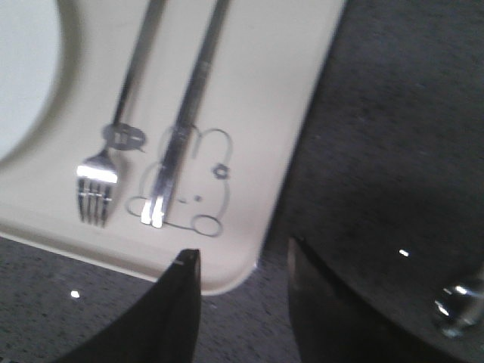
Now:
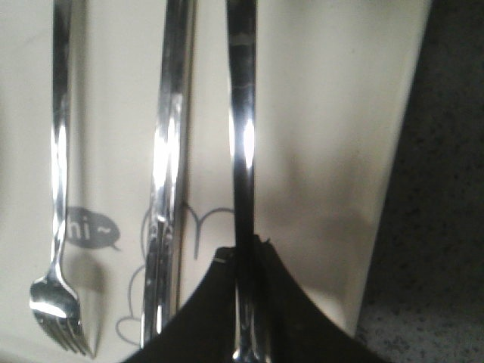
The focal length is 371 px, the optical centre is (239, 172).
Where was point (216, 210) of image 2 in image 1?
[213, 130]
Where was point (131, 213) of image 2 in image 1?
[157, 128]
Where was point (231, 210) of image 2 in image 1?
[221, 131]
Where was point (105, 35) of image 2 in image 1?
[168, 27]
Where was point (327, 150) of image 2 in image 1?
[278, 103]
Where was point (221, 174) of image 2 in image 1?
[219, 110]
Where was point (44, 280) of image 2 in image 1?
[92, 158]
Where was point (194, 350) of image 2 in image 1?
on the gripper
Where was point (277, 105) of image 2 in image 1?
[256, 77]
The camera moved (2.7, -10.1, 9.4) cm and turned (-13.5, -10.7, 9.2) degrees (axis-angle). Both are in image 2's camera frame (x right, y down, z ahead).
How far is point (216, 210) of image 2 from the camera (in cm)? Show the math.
Same point in image 1: (213, 130)
Lens distortion: small
With the camera's turn undone = (213, 130) rotated by (13.5, 10.7, -9.2) degrees = (269, 37)
Disparity in y = 37 - 210 = -173 px
Pixels from centre = 37 - 172 = -135 px
Depth = (focal length * move down - pixels from centre * move ahead) / disparity = (371 * (-10.1) - (-135) * 9.4) / (-173) = (-3747.1 - (-1269)) / (-173) = -2478.1 / (-173) = 14.3 cm
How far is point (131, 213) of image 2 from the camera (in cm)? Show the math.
Same point in image 1: (157, 128)
Lens distortion: small
With the camera's turn undone = (157, 128) rotated by (13.5, 10.7, -9.2) degrees = (212, 46)
Disparity in y = 46 - 213 = -167 px
Pixels from centre = 46 - 172 = -126 px
Depth = (focal length * move down - pixels from centre * move ahead) / disparity = (371 * (-10.1) - (-126) * 9.4) / (-167) = (-3747.1 - (-1184.4)) / (-167) = -2562.7 / (-167) = 15.3 cm
